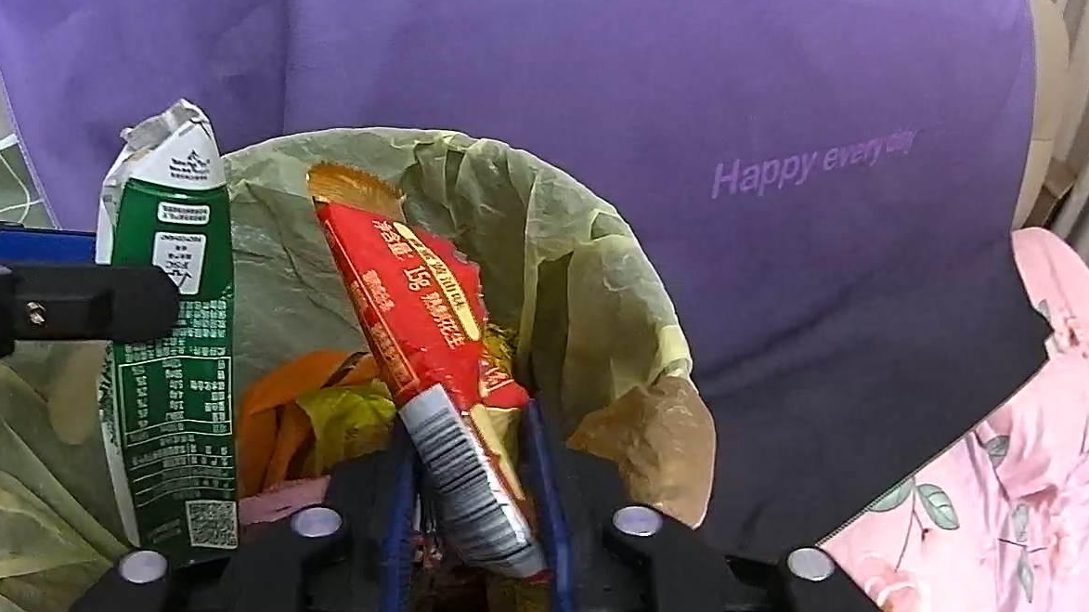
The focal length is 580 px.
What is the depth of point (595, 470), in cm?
9.2
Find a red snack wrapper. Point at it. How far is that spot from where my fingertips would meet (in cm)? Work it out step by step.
Where the fingertips would meet: pixel (473, 429), depth ~ 12.9 cm
Red snack wrapper: pixel (415, 297), depth ~ 10.1 cm
Forward = object depth - fingertip depth = 10.1 - 12.9 = -2.8 cm
Right of the fingertips ~ -1.1 cm
Down from the fingertips ~ -3.2 cm
Distance = sqrt(forward**2 + right**2 + down**2) = sqrt((-2.8)**2 + (-1.1)**2 + (-3.2)**2) = 4.4 cm
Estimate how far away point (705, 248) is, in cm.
37.3
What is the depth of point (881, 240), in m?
0.459
